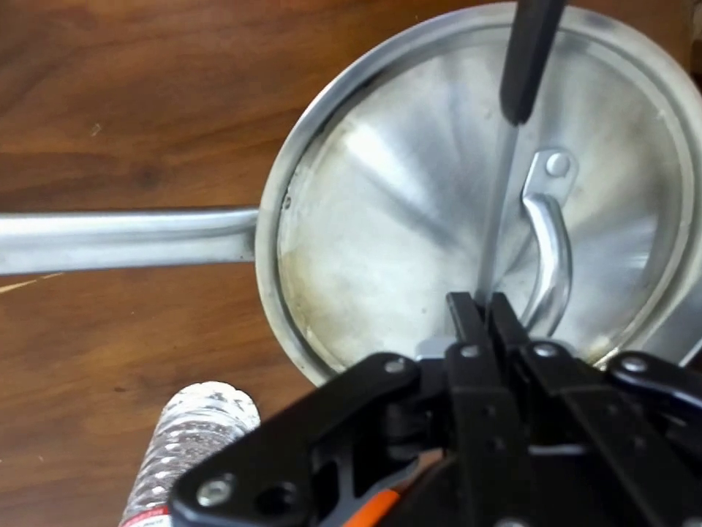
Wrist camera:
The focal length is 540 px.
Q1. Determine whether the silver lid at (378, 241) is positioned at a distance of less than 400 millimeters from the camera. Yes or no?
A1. Yes

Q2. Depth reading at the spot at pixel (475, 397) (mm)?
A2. 101

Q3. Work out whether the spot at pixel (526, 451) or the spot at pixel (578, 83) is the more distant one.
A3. spot at pixel (578, 83)

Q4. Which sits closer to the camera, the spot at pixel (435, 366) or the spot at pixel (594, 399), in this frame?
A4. spot at pixel (594, 399)

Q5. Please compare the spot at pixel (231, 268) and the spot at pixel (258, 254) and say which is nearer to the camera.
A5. spot at pixel (258, 254)

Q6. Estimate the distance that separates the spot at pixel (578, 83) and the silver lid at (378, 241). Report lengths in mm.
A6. 80

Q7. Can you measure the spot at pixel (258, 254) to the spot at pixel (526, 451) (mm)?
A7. 119

